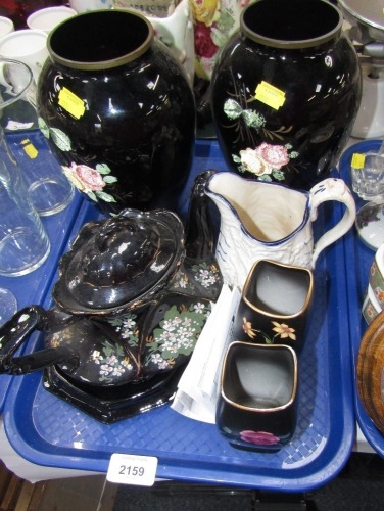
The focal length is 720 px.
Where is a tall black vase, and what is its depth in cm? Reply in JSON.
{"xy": [117, 111], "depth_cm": 71.4}
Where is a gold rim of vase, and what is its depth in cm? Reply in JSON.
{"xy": [107, 61], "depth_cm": 69.5}
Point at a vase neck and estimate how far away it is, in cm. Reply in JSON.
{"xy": [100, 40], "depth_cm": 78.6}
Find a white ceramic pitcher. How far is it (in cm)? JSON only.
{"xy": [272, 222], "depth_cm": 79.7}
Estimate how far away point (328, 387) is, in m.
0.776
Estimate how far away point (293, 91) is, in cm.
71.5
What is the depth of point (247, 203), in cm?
78.3
